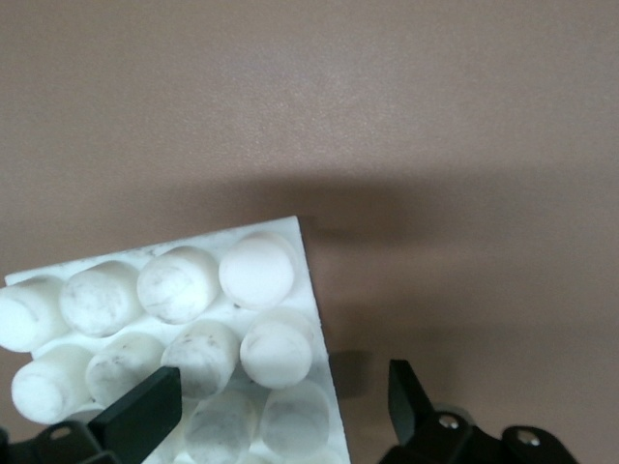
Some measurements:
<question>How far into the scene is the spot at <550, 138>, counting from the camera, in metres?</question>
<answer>The spot at <550, 138> sits about 0.139 metres away.</answer>
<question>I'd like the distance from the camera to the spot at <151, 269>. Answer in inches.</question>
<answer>I'd say 5.4 inches.</answer>
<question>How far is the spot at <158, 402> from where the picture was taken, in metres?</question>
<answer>0.131 metres or so.</answer>
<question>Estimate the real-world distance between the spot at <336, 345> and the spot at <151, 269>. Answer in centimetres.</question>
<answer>I'd say 8.1 centimetres.</answer>
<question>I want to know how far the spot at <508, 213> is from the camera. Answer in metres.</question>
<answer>It's about 0.144 metres away.</answer>
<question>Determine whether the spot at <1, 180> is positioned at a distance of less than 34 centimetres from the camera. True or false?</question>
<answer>True.</answer>
